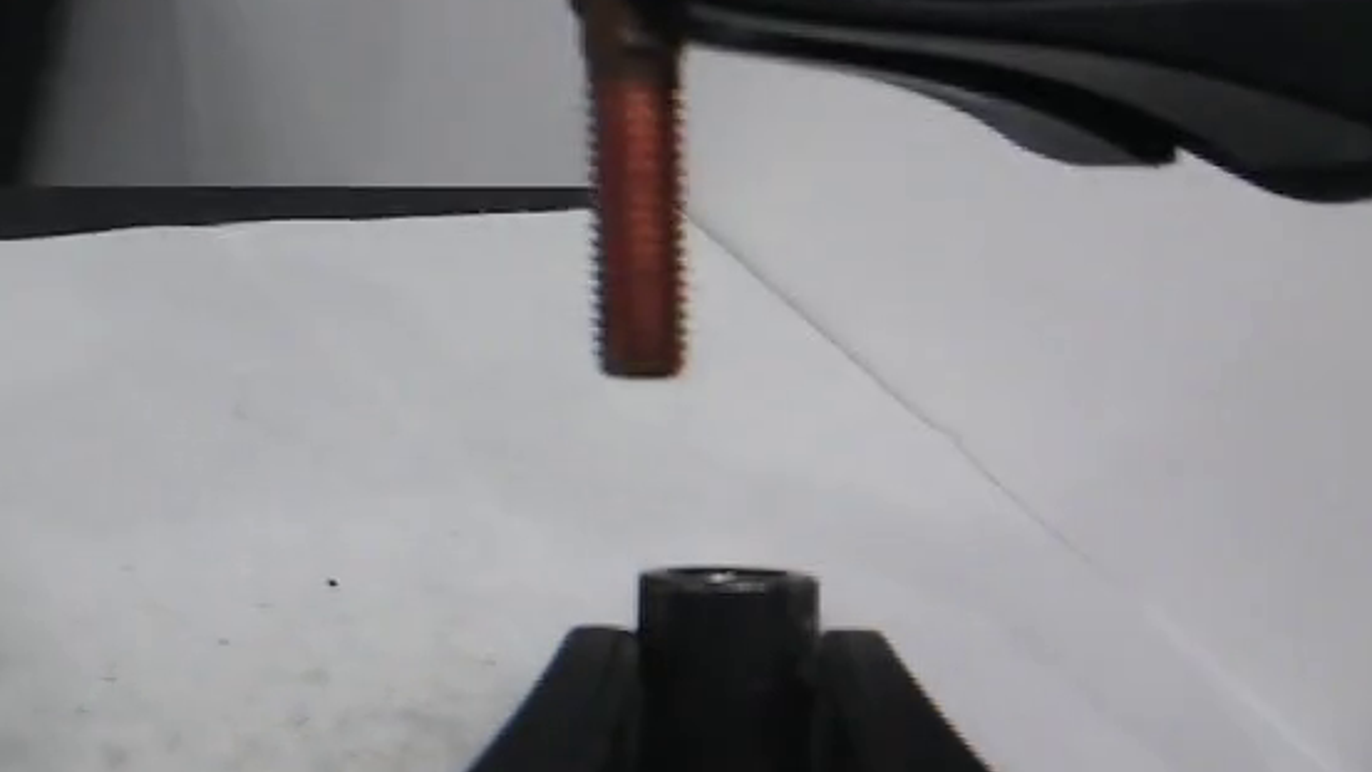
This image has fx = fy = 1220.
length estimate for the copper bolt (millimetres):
29
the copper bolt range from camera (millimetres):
111
